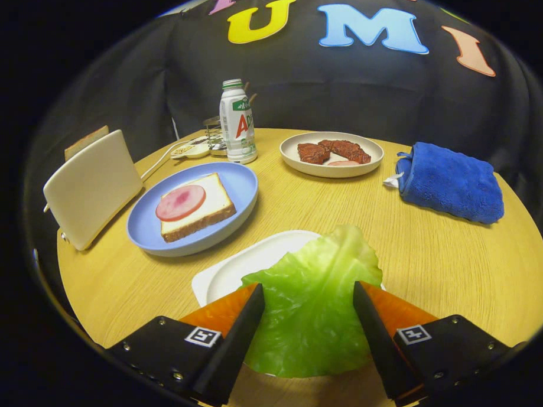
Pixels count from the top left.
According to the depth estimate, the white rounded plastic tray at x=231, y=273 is 18.8 centimetres from the camera.
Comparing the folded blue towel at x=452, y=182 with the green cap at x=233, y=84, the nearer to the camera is the folded blue towel.
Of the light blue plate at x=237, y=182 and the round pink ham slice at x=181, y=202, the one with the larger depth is the light blue plate.
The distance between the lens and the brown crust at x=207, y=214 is 24.3 centimetres.
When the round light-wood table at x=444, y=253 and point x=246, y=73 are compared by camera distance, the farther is point x=246, y=73.
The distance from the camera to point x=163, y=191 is 32.1 centimetres.
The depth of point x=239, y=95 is 31.3 centimetres.
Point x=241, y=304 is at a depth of 10.7 centimetres.
